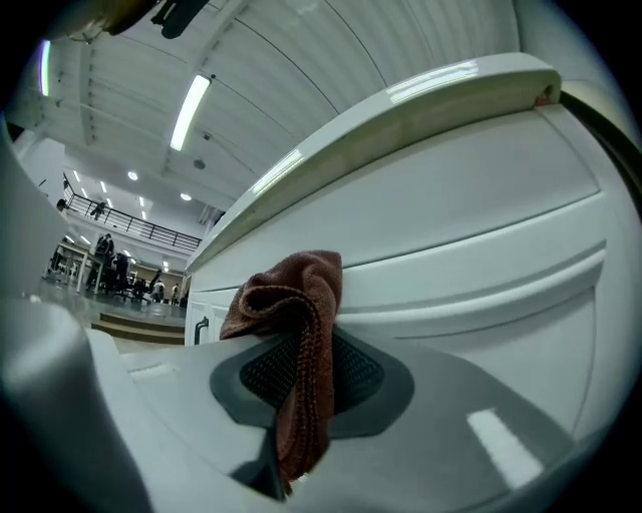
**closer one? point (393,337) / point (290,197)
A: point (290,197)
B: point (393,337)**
B

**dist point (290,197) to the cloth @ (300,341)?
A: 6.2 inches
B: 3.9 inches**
A

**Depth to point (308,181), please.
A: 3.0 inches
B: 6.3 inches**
B

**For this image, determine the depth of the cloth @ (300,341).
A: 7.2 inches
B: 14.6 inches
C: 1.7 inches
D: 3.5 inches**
D

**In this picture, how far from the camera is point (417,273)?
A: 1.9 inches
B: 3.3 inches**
B

